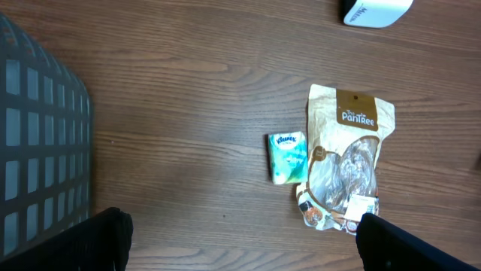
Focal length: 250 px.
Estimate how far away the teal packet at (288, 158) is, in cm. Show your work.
Physical span ≈ 7.3 cm
Endpoints: (286, 133), (290, 183)
Apparent span = √((290 - 286)² + (183 - 133)²) = 50 px
Depth = focal length · physical span / apparent span = 250 · 7.3 / 50 = 36.5 cm
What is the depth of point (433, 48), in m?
0.439
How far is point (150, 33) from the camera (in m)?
0.368
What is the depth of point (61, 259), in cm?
6.3
